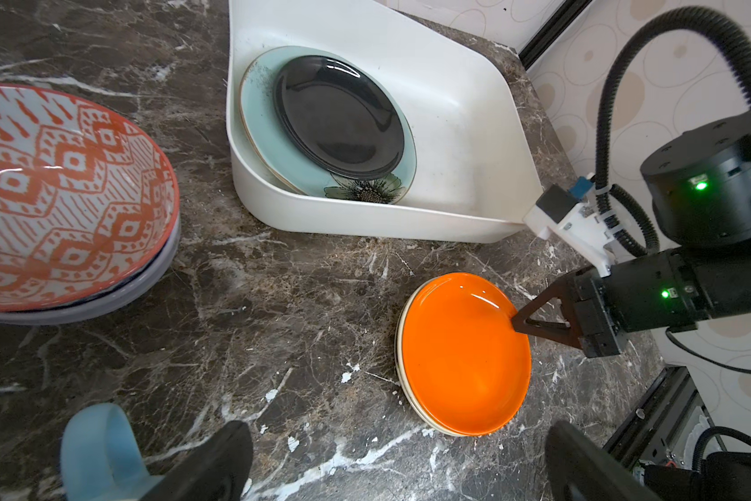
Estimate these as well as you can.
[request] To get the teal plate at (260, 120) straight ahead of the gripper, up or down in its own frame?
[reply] Up
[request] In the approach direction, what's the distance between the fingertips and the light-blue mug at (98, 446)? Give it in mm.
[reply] Approx. 20 mm
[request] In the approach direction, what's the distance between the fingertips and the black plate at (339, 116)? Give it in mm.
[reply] Approx. 319 mm
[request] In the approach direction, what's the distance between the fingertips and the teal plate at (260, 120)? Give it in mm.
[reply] Approx. 254 mm
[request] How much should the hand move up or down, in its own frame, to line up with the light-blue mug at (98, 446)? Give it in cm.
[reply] Down 3.0 cm
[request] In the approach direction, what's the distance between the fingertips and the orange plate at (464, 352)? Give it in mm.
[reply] Approx. 195 mm
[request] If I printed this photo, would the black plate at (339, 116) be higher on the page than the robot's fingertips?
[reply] Yes
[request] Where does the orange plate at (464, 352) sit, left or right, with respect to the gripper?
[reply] Right
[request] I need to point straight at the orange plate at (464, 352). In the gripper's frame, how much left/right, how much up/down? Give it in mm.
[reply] Right 77 mm and down 138 mm
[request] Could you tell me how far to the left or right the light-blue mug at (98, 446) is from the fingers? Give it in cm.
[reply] Left 12.3 cm
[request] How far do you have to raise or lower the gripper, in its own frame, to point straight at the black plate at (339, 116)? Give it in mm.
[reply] Up 79 mm
